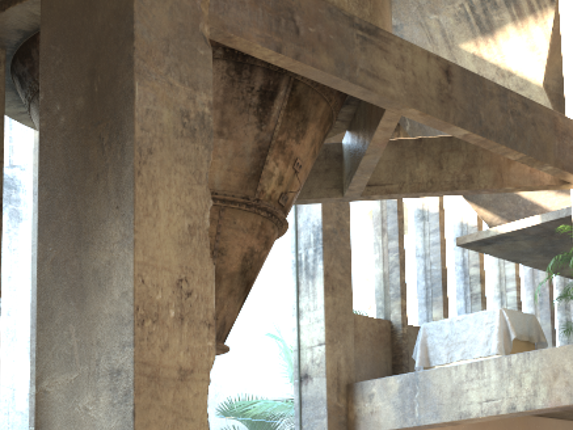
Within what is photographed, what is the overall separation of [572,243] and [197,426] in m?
10.9

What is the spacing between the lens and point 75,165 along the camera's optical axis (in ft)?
25.3

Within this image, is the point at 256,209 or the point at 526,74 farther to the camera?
the point at 526,74

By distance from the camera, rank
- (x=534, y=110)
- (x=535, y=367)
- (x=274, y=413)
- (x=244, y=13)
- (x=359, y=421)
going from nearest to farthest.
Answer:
(x=244, y=13) < (x=534, y=110) < (x=535, y=367) < (x=359, y=421) < (x=274, y=413)

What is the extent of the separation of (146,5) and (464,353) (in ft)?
28.4

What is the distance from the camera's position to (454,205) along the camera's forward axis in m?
57.9

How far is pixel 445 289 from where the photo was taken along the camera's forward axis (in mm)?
17361

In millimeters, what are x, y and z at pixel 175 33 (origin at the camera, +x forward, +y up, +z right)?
(7708, 1144, -705)

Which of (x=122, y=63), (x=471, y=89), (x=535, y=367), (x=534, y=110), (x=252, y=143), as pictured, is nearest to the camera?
(x=122, y=63)

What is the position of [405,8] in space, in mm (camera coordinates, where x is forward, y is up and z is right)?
(16380, 2816, 1663)

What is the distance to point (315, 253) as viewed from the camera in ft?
52.3

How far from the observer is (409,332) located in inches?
664

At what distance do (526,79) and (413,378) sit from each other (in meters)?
4.33

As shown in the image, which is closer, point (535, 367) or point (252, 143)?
point (252, 143)

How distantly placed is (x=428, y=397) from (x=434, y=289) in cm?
323

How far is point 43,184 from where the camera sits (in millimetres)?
7953

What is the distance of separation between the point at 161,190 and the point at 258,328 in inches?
2134

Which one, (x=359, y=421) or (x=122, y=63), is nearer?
(x=122, y=63)

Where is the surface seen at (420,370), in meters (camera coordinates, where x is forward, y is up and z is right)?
(15.42, -2.09, 1.81)

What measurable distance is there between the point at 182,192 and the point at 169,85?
0.69m

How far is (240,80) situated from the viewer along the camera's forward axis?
10.5 meters

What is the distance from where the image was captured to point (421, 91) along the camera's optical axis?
10.9m

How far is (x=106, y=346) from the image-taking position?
7.08 m
